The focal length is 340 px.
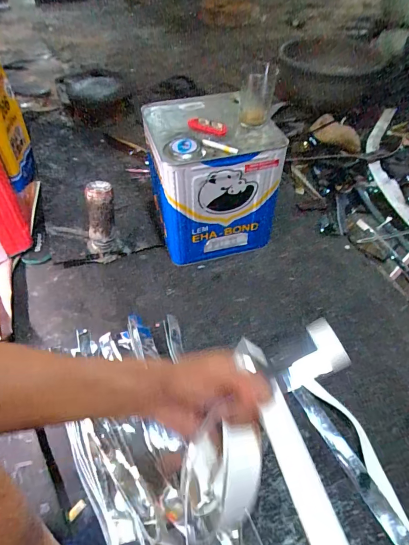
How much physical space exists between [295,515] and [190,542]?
15.8 cm

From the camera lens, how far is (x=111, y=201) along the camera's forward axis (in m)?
0.68

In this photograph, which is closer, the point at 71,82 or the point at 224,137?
the point at 224,137

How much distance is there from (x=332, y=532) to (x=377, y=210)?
2.619 feet

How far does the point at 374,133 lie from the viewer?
1.11 m

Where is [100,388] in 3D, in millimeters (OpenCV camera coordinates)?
(-93, 104, 309)

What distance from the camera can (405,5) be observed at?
4.367 feet

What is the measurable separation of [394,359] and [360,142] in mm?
717

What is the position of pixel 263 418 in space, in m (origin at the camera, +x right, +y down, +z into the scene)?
(0.044, 0.109, 0.256)

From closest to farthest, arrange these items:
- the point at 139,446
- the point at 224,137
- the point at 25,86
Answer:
1. the point at 139,446
2. the point at 224,137
3. the point at 25,86

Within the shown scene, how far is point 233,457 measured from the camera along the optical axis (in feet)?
0.94

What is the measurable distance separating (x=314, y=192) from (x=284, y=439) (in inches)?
30.85

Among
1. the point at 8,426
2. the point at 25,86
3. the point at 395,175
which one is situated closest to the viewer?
the point at 8,426

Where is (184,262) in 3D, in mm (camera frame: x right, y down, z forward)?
(-45, -23, 768)

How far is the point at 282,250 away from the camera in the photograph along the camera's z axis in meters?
0.80

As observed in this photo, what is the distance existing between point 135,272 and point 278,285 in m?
0.31

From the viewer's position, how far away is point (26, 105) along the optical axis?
1346 mm

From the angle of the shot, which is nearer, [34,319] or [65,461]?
[65,461]

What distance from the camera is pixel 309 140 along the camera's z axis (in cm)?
107.6

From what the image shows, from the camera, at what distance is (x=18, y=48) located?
72.15 inches

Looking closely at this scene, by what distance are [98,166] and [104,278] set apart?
1.241ft

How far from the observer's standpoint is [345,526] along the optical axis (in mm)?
487

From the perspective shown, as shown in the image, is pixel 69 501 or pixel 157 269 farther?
pixel 157 269
